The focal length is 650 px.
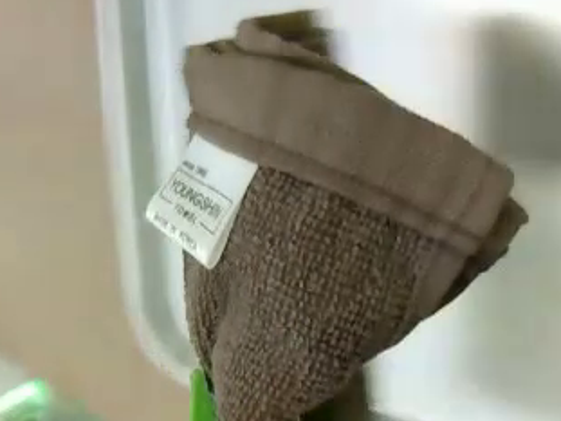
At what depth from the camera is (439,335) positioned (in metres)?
0.312

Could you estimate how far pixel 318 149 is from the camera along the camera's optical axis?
0.116 meters

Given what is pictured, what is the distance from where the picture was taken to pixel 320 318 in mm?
113

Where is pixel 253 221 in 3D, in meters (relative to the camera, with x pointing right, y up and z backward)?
(-0.005, -0.002, -0.119)

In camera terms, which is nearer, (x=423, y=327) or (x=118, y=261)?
(x=423, y=327)

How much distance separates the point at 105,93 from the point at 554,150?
0.974 feet

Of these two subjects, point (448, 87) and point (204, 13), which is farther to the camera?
point (204, 13)

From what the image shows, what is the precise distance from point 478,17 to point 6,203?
1.495 feet

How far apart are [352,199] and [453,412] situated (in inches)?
9.37

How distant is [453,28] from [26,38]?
13.81 inches

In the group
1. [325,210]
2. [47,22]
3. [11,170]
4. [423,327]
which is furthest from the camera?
[11,170]

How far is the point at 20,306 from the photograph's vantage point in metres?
0.597

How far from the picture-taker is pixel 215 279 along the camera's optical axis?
12.4cm

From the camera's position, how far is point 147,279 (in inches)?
16.38

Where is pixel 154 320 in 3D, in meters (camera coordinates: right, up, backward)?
(-0.081, -0.072, -0.420)

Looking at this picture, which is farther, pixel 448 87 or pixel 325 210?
pixel 448 87

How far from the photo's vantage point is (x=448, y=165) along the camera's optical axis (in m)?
0.111

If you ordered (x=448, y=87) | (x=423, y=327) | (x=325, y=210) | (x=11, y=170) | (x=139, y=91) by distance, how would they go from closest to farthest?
(x=325, y=210) < (x=448, y=87) < (x=423, y=327) < (x=139, y=91) < (x=11, y=170)

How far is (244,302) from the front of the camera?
0.119m

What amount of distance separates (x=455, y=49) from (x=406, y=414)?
185 millimetres

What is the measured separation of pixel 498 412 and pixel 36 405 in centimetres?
79.3

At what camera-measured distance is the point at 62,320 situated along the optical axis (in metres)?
0.549

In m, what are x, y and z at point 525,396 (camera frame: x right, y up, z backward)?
(0.116, -0.086, -0.288)
